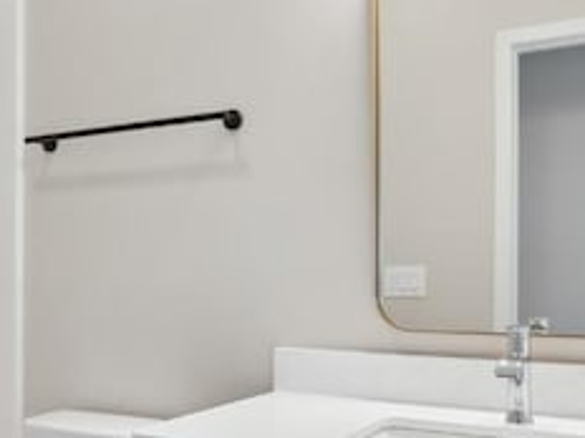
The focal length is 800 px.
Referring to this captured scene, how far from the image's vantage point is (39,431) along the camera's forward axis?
6.01ft

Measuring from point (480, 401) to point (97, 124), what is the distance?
1213 millimetres

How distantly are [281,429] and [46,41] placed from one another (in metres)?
1.40

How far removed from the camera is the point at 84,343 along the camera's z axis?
2.10 metres

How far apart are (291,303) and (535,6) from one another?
0.78m

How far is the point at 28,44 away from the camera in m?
2.26

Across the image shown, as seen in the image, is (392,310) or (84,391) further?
(84,391)

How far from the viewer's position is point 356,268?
1.77 m

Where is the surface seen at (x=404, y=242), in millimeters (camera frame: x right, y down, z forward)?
(229, 55, 1722)

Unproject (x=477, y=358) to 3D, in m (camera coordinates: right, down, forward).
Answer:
(0.36, 0.28, 1.63)

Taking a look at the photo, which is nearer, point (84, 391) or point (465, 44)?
point (465, 44)

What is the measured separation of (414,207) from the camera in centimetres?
172

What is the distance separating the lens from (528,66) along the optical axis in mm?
1635

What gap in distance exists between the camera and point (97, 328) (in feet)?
6.85

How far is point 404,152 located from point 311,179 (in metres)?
0.22

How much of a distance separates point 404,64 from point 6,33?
47.4 inches

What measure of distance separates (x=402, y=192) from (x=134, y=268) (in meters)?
0.73

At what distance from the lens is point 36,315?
219 cm

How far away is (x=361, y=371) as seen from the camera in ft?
5.59

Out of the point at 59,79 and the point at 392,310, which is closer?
the point at 392,310

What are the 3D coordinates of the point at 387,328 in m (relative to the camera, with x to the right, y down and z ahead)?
(0.20, 0.24, 1.73)
